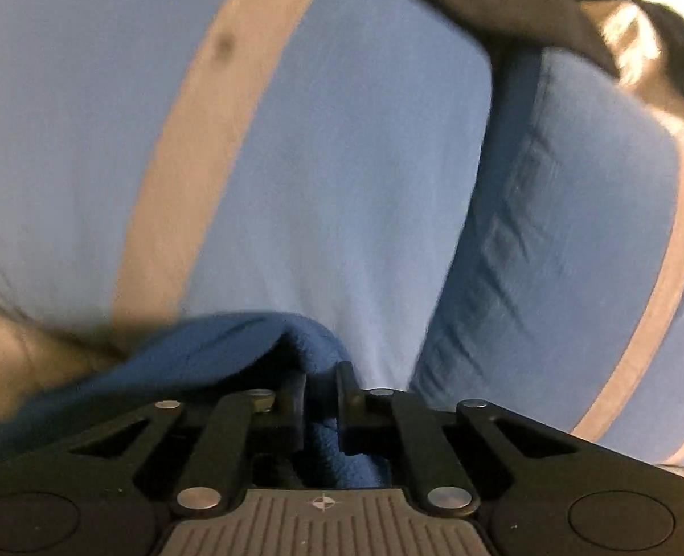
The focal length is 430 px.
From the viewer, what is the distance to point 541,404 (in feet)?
1.053

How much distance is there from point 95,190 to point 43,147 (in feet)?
0.140

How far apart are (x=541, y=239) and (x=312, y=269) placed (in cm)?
16.2

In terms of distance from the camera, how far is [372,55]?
22.8 cm

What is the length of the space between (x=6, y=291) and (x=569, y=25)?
47.6cm

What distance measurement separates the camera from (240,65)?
8.11 inches

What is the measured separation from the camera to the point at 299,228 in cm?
24.0

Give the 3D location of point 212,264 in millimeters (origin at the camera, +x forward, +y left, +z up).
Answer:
(235, 74, 8)

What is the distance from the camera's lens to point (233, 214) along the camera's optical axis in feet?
0.748

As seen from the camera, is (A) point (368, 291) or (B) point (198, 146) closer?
(B) point (198, 146)

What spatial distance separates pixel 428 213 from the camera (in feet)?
0.881

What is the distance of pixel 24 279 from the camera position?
8.46 inches

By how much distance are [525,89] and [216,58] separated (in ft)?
0.718

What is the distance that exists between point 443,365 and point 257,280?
0.161 metres

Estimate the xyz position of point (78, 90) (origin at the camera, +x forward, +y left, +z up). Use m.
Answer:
(0.183, 0.144, 0.104)

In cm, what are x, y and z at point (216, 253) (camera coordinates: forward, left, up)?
(23.3, 7.1, 1.4)

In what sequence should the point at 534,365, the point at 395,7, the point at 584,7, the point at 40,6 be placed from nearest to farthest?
the point at 40,6
the point at 395,7
the point at 534,365
the point at 584,7

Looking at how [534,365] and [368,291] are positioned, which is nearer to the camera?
[368,291]

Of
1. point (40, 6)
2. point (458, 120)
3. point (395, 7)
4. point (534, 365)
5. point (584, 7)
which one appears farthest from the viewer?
point (584, 7)

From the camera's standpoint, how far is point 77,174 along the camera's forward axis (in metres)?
0.198

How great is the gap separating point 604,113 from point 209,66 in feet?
0.924

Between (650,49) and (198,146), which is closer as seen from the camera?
(198,146)

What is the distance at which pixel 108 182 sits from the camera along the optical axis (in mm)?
205
